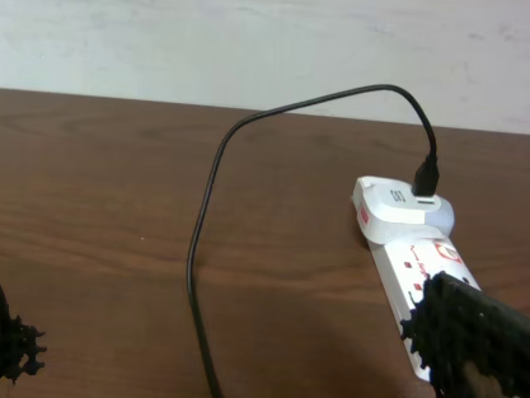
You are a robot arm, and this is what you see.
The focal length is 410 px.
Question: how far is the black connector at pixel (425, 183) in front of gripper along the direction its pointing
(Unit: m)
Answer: 0.227 m

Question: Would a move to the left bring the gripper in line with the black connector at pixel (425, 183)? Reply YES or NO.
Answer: NO

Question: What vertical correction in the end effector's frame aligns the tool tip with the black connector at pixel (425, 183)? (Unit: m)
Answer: 0.079 m down

